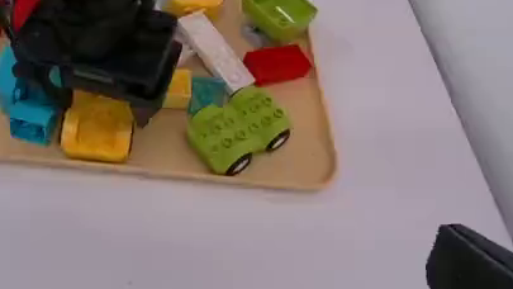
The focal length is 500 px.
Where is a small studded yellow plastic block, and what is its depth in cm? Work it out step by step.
Position in the image: (180, 91)
Opposite edges: (174, 108), (187, 70)
Span in pixels = √((187 − 174)² + (108 − 70)²) = 40 px
Actual span ≈ 3.9 cm
Depth = focal length × actual span / span in pixels = 500 × 3.9 / 40 = 48.8 cm
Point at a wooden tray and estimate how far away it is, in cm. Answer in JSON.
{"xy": [303, 165], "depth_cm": 46.2}
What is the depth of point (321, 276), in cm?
39.6
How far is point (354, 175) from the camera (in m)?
0.470
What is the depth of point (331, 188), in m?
0.454
